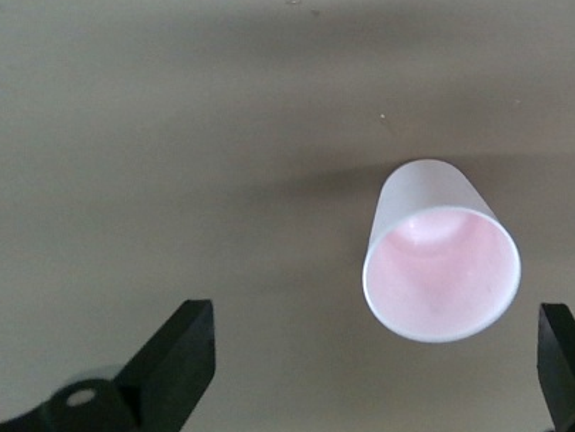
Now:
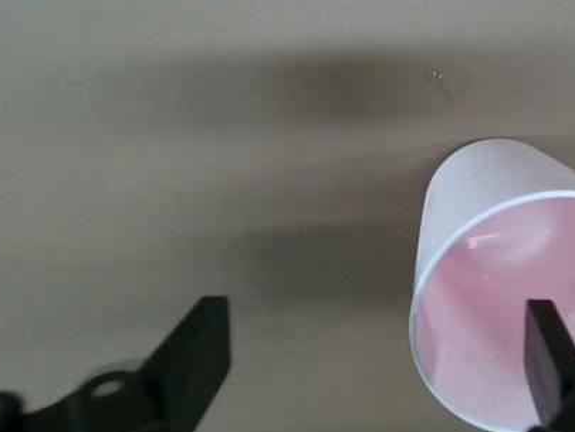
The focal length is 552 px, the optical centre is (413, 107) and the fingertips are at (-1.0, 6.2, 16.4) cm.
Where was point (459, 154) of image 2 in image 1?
[400, 169]
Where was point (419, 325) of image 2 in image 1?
[368, 277]
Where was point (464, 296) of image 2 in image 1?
[405, 260]
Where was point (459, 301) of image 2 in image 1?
[400, 264]
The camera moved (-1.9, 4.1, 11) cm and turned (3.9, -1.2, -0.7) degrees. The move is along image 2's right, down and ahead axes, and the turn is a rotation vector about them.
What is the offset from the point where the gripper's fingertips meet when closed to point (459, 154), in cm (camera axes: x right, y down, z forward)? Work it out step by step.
In image 1: (400, 169)
Lens distortion: small
Without the rotation = (400, 169) rotated by (-3.9, 1.2, 0.7) degrees = (411, 207)
Parallax in y = 207 - 154 = 53 px
Pixels from centre = 207 - 107 = 100 px
Depth = (focal length × move down - pixels from centre × move ahead) / parallax = (552 × 4.1 - 100 × 11) / 53 = (2263.2 - 1100) / 53 = 1163.2 / 53 = 21.9 cm
Right of the camera = (x - centre x) × depth / focal length = (459 - 413) × 21.9 / 552 = 1.8 cm
Down from the camera = (y - centre y) × depth / focal length = (154 - 107) × 21.9 / 552 = 1.9 cm
Offset = (right, down, depth) - fingertips = (1.8, 1.9, 21.9) - (-1.0, 6.2, 16.4) = (2.8, -4.3, 5.5) cm
Would closing now pinch that exact spot? no
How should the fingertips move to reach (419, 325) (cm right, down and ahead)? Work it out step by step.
In image 1: (368, 277)
Lens distortion: small
Without the rotation = (368, 277) rotated by (-3.9, 1.2, 0.7) degrees = (376, 318)
Parallax in x = 376 - 419 = -43 px
Pixels from centre = 376 - 413 = -37 px
Depth = (focal length × move right - pixels from centre × move ahead) / parallax = (552 × (-1.9) - (-37) × 11) / (-43) = (-1048.8 - (-407)) / (-43) = -641.8 / (-43) = 14.9 cm
Right of the camera = (x - centre x) × depth / focal length = (419 - 413) × 14.9 / 552 = 0.2 cm
Down from the camera = (y - centre y) × depth / focal length = (325 - 107) × 14.9 / 552 = 5.9 cm
Offset = (right, down, depth) - fingertips = (0.2, 5.9, 14.9) - (-1.0, 6.2, 16.4) = (1.2, -0.3, -1.5) cm
Would closing now pinch that exact spot? yes
